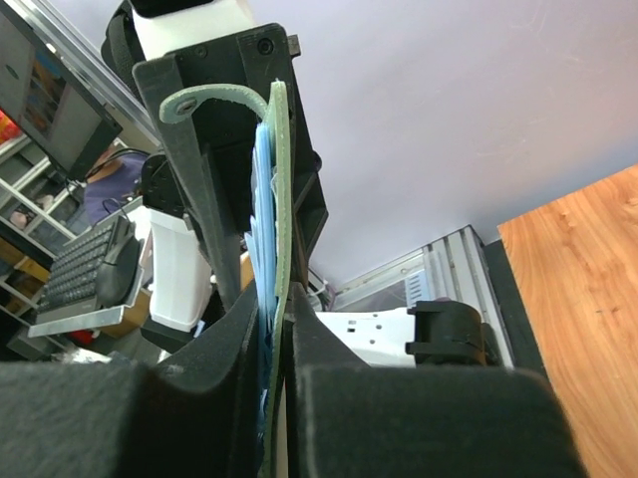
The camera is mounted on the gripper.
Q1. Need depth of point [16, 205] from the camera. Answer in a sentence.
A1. Looking through the camera, point [16, 205] is about 147.0 inches away.

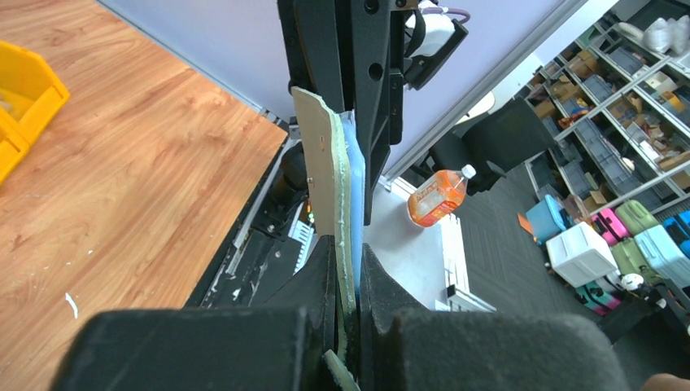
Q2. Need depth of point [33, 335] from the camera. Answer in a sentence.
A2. Looking through the camera, point [33, 335] is about 14.7 inches away.

